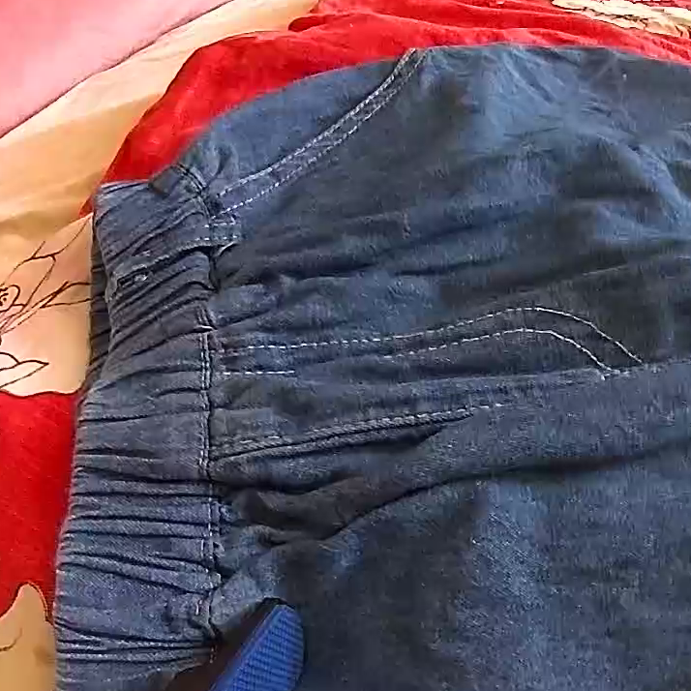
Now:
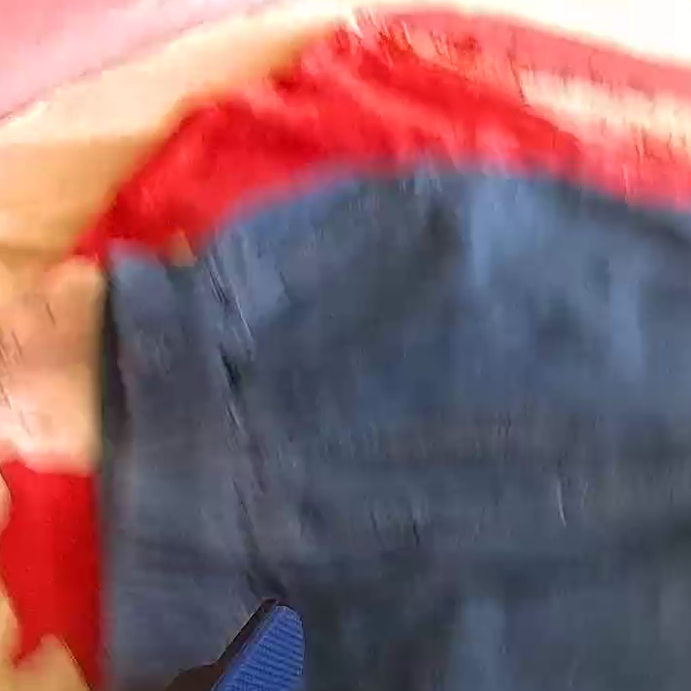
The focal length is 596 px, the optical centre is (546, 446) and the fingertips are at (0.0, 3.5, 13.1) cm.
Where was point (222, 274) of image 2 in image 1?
[209, 181]
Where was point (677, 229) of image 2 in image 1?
out of view
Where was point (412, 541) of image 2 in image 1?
[417, 442]
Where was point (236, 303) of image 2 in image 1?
[224, 208]
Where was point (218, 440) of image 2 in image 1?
[193, 347]
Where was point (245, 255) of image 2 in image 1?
[233, 157]
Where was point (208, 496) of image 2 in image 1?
[183, 407]
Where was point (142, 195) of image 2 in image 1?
[147, 139]
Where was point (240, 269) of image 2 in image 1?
[229, 173]
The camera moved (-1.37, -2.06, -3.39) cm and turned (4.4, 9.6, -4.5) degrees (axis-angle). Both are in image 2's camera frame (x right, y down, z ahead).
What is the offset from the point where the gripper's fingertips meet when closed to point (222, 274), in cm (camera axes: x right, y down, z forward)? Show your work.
Match in image 1: (209, 181)
Lens distortion: too large to triangulate
Estimated depth ≈ 17.3 cm
Right of the camera ≈ -10.9 cm
Down from the camera ≈ -5.8 cm
From the fingertips = (right, down, depth) − fingertips = (-10.9, -5.8, 17.3) − (0.0, 3.5, 13.1) = (-10.9, -9.3, 4.2) cm
Between the fingers? no
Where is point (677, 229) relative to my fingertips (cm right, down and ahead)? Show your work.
Match in image 1: out of view, so can't triangulate
Estimated depth ≈ 27.0 cm
Right of the camera ≈ 6.4 cm
Down from the camera ≈ -10.5 cm
From the fingertips = (right, down, depth) − fingertips = (6.4, -10.5, 27.0) − (0.0, 3.5, 13.1) = (6.4, -14.0, 13.9) cm
Between the fingers? no
